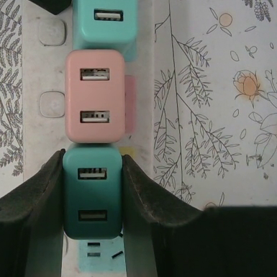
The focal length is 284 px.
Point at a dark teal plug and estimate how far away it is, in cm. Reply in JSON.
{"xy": [92, 196], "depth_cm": 12.0}
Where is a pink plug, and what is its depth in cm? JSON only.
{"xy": [95, 95], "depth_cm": 11.9}
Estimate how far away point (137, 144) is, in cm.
16.6
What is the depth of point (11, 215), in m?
0.069
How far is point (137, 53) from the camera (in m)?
0.165
